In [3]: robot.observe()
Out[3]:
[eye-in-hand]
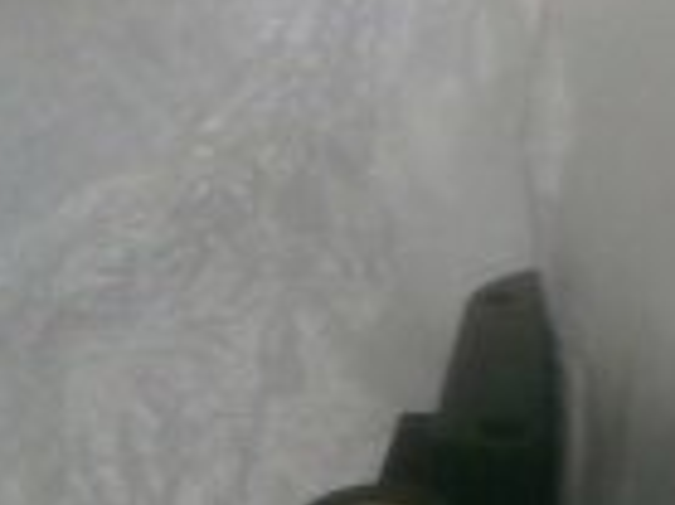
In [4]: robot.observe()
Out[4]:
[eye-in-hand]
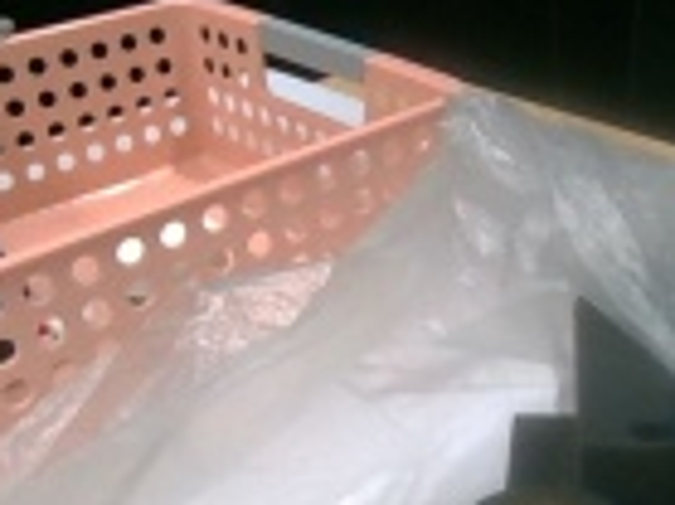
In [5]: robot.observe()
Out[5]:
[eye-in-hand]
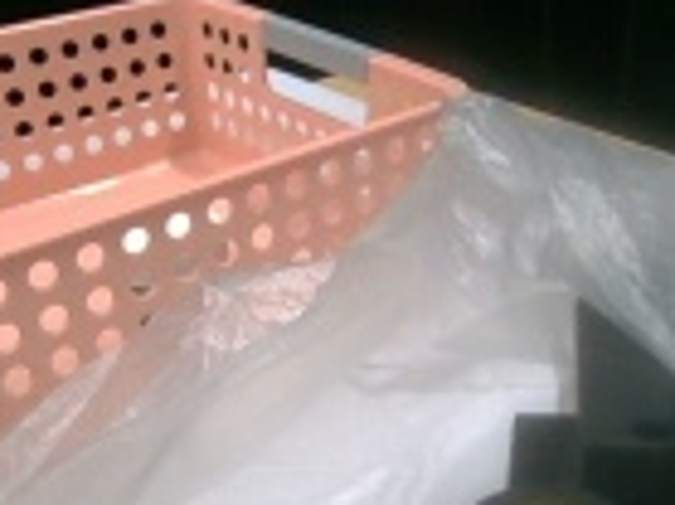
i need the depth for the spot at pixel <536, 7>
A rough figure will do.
153 cm
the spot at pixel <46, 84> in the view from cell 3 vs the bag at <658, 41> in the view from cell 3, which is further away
the spot at pixel <46, 84> in the view from cell 3
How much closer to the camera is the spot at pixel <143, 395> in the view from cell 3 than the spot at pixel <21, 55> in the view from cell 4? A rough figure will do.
40 cm
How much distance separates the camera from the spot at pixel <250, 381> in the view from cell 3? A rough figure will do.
12 cm
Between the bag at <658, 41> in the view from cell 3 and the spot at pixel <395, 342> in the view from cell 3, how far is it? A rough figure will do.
5 cm
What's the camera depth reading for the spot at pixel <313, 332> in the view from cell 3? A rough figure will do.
12 cm
